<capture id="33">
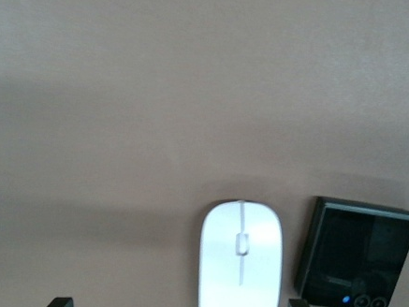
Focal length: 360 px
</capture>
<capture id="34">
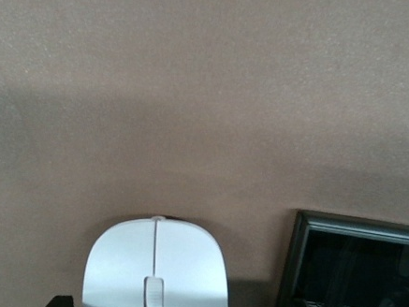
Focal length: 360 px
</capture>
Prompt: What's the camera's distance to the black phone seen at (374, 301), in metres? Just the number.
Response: 0.14

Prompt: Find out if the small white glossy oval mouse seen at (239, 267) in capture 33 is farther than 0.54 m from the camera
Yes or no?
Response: no

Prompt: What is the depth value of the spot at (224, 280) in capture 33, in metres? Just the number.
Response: 0.25

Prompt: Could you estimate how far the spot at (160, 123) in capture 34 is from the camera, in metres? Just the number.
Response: 0.14

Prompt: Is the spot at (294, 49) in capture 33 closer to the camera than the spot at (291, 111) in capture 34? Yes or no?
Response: no

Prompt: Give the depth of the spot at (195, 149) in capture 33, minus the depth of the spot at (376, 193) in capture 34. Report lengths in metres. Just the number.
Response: 0.11

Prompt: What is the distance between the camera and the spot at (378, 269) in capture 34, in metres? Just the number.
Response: 0.14

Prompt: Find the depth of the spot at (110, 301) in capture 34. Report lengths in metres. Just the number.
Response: 0.13

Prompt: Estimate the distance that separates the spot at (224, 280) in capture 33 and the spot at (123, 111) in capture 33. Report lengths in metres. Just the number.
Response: 0.14

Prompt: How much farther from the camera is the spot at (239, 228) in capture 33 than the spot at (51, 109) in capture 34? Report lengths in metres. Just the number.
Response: 0.10

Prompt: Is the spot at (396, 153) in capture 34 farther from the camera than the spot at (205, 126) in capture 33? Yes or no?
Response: no

